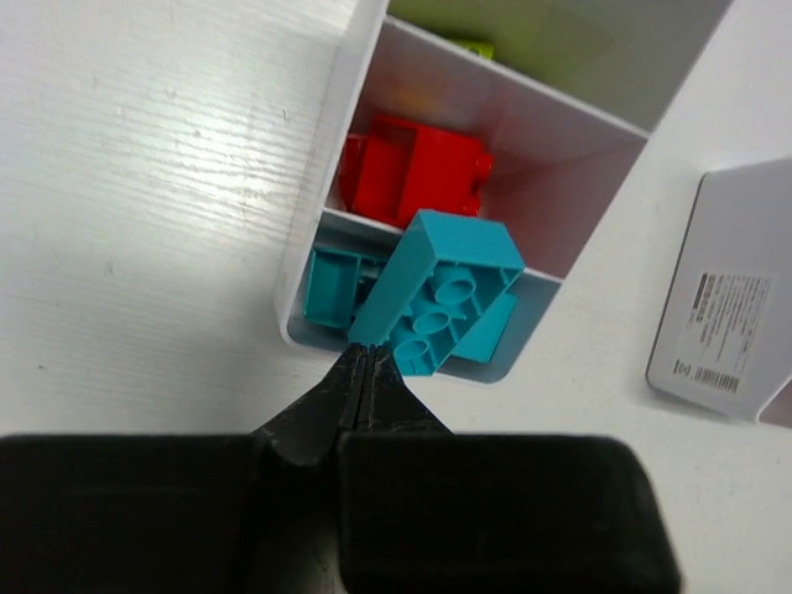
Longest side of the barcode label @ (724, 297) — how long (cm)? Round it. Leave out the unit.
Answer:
7
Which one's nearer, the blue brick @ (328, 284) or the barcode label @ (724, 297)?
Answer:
blue brick
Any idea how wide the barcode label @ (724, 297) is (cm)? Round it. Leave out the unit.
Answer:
4
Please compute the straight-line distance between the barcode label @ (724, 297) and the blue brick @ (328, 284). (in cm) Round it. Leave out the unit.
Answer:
22
